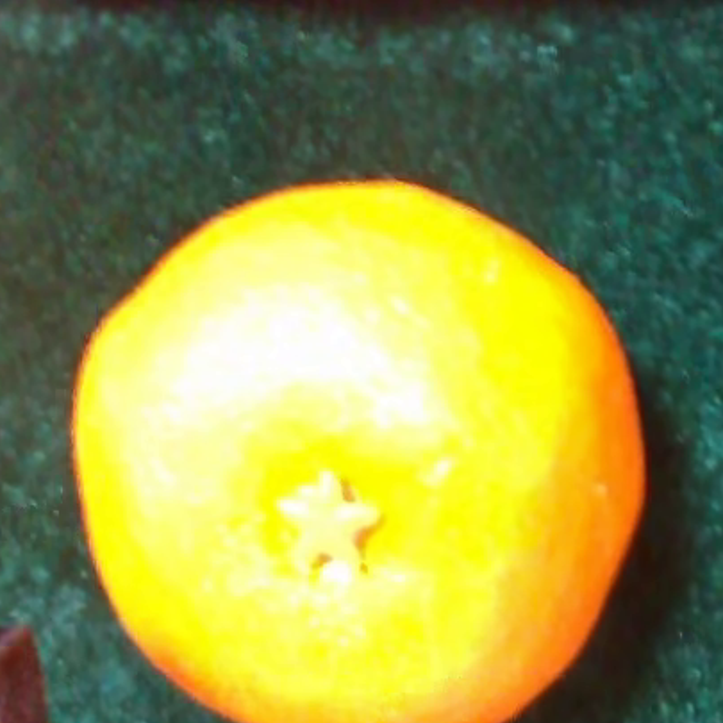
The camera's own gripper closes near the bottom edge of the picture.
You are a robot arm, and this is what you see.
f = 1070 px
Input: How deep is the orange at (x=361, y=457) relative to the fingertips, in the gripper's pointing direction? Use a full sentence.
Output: The gripper's remaining advance to be level with the orange at (x=361, y=457) is 1.1 centimetres.
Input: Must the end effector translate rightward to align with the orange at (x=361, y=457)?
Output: No.
